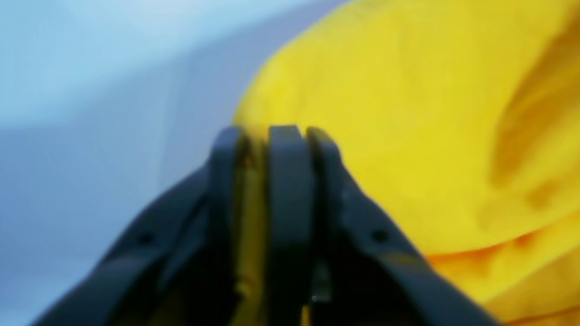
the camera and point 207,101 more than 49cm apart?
no
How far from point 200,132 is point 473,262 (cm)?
12.3
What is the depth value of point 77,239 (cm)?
24.1
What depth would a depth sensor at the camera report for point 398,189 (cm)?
18.1
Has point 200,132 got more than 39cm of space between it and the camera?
no
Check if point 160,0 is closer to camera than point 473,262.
no
